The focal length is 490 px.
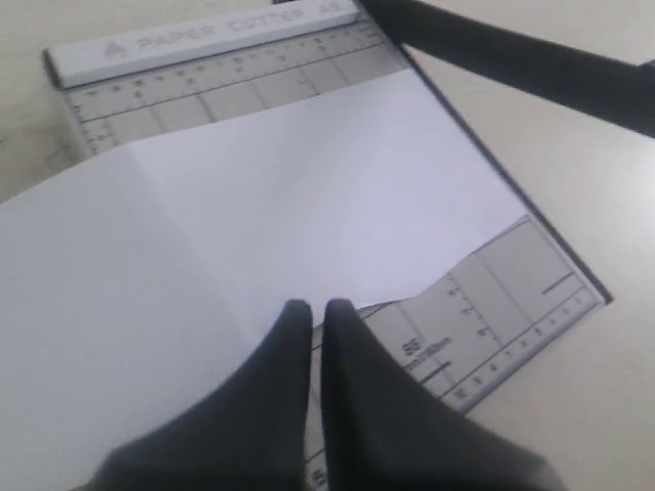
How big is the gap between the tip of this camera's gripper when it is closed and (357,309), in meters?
0.075

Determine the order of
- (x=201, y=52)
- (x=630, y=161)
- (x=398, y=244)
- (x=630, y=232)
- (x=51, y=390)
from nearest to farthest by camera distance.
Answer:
(x=51, y=390)
(x=398, y=244)
(x=201, y=52)
(x=630, y=232)
(x=630, y=161)

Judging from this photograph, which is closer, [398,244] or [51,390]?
[51,390]

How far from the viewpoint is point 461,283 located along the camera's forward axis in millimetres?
217

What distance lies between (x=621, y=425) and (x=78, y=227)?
26.5cm

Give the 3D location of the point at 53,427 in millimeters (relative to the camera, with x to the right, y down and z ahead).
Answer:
(-82, 63, 153)

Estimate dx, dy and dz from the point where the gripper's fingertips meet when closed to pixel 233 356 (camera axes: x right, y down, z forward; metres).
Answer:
(-0.030, 0.019, 0.053)

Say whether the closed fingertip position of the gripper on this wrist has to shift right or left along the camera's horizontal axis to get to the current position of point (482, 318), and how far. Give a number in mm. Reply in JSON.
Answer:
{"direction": "right", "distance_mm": 69}

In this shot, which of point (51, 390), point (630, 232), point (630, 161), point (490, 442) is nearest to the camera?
point (490, 442)

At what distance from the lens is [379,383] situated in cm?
7.8

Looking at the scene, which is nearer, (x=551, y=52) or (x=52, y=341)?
(x=52, y=341)

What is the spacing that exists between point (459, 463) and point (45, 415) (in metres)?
0.146

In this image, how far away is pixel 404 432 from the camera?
0.062 meters

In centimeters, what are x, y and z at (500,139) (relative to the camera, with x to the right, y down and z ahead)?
(12.0, -5.6, 32.9)

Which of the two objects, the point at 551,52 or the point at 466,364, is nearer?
the point at 466,364

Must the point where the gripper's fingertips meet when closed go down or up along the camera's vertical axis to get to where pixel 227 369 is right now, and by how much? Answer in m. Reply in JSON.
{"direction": "down", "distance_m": 0.023}

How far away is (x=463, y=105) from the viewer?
33.8 cm

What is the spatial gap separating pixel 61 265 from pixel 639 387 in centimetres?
28.0

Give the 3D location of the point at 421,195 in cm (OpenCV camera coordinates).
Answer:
(4.8, -1.3, 23.7)

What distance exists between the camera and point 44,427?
0.153 meters

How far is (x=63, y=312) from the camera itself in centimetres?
17.0

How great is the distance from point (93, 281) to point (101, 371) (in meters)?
0.033

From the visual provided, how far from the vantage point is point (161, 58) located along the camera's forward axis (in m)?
0.232

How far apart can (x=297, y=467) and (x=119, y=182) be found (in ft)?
0.567

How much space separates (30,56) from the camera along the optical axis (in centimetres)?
26.7

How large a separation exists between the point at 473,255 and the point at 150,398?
14.8 centimetres

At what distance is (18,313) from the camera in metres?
0.167
